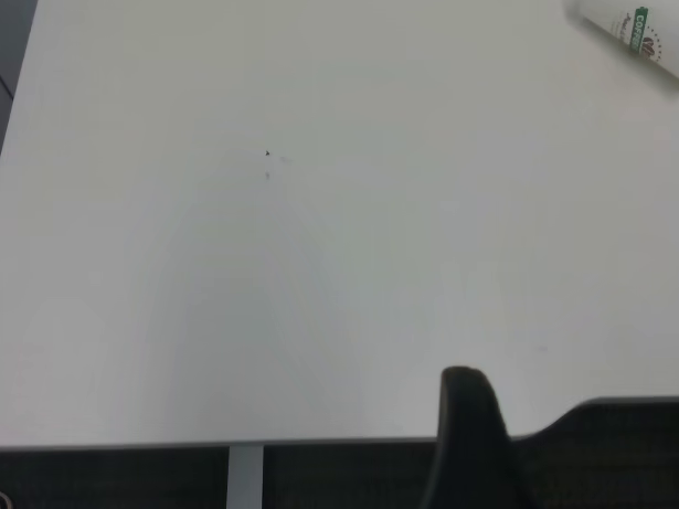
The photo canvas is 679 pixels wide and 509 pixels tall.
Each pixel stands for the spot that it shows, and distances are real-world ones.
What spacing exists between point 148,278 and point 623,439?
1.093 m

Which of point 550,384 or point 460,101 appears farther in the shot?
point 460,101

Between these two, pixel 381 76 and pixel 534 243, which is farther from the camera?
pixel 381 76

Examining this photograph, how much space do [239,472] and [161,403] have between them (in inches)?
34.94

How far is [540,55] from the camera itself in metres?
0.600

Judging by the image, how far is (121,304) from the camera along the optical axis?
491mm

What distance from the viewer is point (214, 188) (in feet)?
1.759

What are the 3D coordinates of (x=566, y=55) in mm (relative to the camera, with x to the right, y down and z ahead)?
(200, -175, 600)

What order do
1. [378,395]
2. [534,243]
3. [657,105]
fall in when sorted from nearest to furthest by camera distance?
1. [378,395]
2. [534,243]
3. [657,105]

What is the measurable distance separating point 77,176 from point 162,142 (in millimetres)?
71

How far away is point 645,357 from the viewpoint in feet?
1.559

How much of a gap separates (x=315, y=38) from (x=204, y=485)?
978 mm

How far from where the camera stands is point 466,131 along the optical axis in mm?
563

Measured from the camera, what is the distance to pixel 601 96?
0.580m

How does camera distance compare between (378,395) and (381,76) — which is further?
(381,76)

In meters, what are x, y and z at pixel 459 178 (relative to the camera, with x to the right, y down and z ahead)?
(0.096, -0.061, 0.542)

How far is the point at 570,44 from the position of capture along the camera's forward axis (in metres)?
0.606

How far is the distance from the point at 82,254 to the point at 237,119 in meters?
0.166

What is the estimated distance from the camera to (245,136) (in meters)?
0.559

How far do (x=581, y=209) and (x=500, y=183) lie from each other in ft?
0.212

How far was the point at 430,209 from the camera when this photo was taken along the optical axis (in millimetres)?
529

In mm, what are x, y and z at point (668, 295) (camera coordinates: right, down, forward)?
(240, 30, 497)

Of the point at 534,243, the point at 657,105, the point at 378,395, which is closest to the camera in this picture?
the point at 378,395
